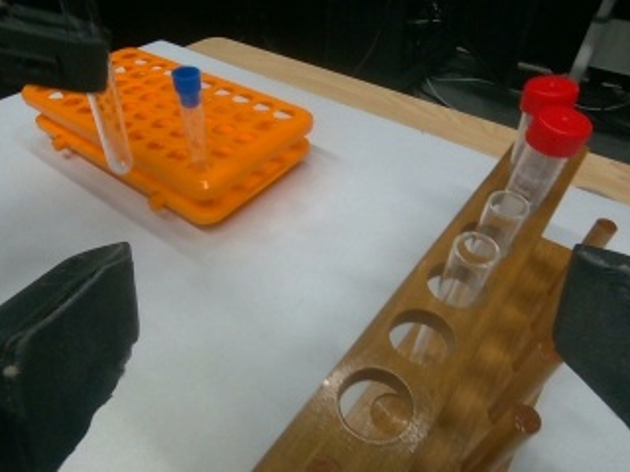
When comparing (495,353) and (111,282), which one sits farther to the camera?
(495,353)

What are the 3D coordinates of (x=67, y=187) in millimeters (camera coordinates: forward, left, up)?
(344, 204, 40)

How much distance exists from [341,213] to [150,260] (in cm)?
14.1

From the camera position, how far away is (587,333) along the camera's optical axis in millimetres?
79

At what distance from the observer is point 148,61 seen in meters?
0.417

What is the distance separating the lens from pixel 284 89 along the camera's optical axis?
1.548 ft

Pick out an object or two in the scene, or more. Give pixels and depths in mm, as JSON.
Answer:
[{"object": "wooden rack", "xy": [377, 404], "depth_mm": 204}]

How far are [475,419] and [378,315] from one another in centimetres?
8.8

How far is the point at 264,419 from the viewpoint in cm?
21.3

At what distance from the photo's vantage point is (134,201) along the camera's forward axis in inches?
13.10

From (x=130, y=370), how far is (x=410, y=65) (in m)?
1.721

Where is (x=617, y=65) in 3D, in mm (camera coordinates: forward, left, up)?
(1389, -964, 544)

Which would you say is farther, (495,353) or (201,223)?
(201,223)

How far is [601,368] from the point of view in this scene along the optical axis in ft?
0.251

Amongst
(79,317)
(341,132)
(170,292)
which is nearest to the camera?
(79,317)

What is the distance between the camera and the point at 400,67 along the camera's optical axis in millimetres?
1635

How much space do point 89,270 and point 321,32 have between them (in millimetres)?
1615

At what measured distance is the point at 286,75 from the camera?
542mm
